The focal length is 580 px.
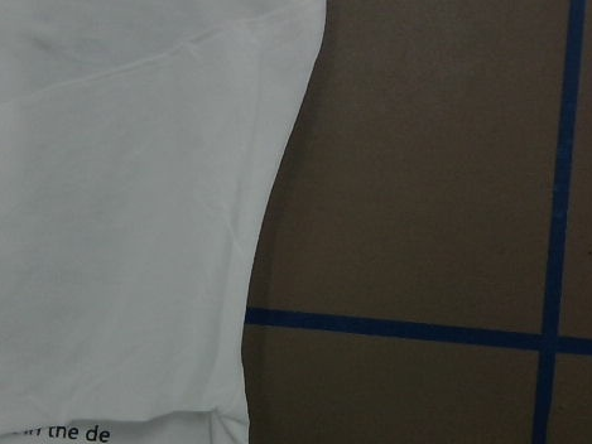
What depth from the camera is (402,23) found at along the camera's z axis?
36.5cm

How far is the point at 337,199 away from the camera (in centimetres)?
35.3

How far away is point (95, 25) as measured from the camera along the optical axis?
0.357 meters

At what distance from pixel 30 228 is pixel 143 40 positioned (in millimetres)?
131

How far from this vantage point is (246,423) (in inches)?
13.16

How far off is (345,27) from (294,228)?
128 mm

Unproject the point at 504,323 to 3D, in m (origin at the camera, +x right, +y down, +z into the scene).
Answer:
(0.125, 0.061, 0.349)

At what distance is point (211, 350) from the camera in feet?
1.105

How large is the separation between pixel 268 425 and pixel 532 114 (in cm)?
24.8

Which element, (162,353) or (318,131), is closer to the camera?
(162,353)

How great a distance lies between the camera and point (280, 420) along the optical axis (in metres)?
0.339

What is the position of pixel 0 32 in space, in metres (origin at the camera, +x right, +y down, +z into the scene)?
(-0.177, -0.113, 0.354)

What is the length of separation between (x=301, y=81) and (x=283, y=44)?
0.082 ft

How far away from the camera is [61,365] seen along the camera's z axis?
332mm

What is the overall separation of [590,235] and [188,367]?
10.02 inches

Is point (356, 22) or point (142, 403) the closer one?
point (142, 403)

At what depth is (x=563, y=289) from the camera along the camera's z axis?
353mm

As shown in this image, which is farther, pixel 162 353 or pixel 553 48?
pixel 553 48

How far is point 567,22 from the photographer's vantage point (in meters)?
0.369

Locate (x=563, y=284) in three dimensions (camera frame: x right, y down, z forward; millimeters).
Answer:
(162, 38, 353)

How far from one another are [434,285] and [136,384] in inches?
7.27
